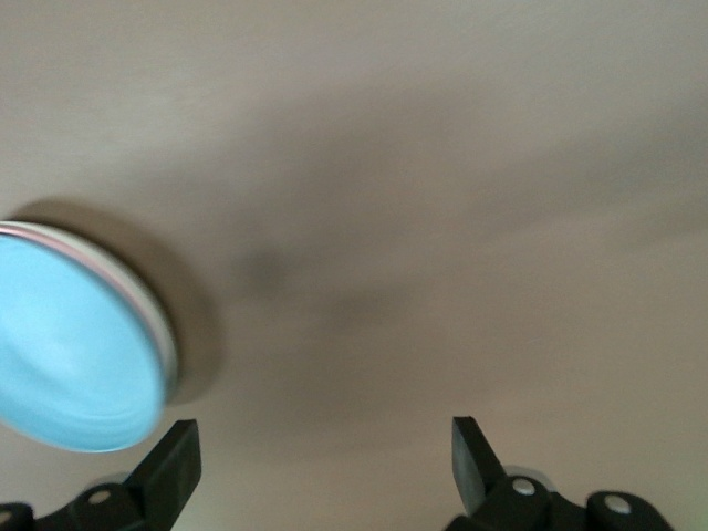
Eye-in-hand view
Of pixel 642,480 and pixel 81,105, the camera is closer to pixel 81,105.
Of pixel 461,218 and pixel 102,313, the camera is closer to pixel 461,218.
Of pixel 106,419 and pixel 211,470, the camera is closer to pixel 106,419.
The distance between the lens and pixel 266,408 is 14.6in.
In the real scene, pixel 81,105 and pixel 266,408 are separated by 10.4in, point to point.
